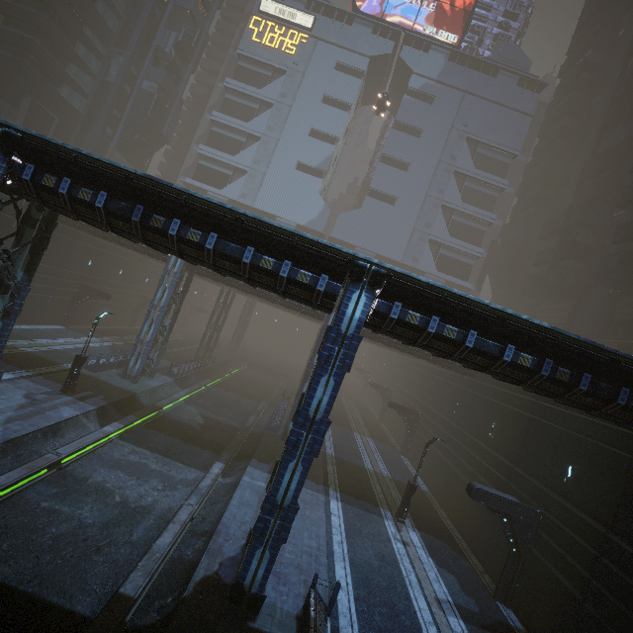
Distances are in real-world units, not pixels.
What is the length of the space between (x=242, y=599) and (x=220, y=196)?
5205cm

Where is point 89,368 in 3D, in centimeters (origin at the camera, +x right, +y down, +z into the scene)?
(-1773, 406, 2472)

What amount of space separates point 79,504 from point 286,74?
6200 cm

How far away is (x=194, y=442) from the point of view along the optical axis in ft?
72.6

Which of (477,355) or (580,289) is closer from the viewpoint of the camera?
(477,355)

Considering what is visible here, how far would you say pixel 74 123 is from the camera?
4312cm

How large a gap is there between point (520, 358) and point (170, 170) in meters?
74.4

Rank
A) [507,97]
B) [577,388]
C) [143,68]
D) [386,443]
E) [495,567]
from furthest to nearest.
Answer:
[507,97] → [143,68] → [386,443] → [495,567] → [577,388]

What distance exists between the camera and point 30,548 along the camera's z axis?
1084cm

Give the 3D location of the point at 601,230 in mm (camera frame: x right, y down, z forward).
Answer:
(34795, -10432, 38594)

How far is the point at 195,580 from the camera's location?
422 inches

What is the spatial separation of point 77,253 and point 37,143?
2665 centimetres

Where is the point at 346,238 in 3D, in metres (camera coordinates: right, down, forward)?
(4.88, -12.57, 51.25)

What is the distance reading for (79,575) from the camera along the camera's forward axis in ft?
34.7

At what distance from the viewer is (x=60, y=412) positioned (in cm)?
1756

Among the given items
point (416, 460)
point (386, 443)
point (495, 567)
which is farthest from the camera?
point (386, 443)

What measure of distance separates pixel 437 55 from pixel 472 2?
35.2 ft

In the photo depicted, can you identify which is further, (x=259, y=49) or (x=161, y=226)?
(x=259, y=49)

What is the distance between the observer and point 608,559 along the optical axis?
40.5 feet

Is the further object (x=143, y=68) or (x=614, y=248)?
(x=143, y=68)

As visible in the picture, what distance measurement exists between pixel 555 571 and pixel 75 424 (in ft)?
81.9

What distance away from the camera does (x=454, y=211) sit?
170ft

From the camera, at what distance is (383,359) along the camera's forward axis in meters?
59.1
